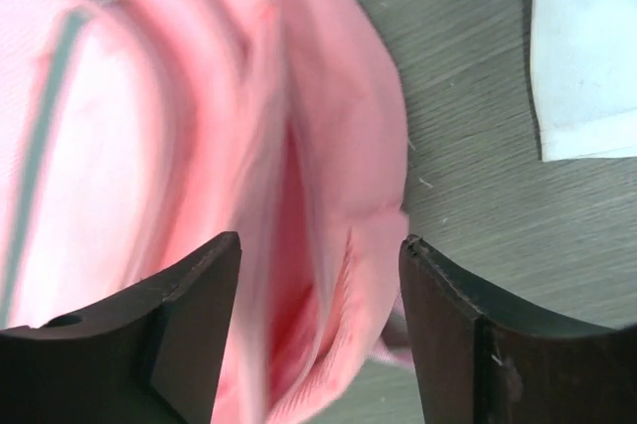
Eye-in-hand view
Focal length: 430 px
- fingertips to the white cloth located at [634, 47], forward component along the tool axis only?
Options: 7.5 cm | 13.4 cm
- 7.5 cm
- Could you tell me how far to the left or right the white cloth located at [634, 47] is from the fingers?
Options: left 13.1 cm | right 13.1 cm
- right 13.1 cm
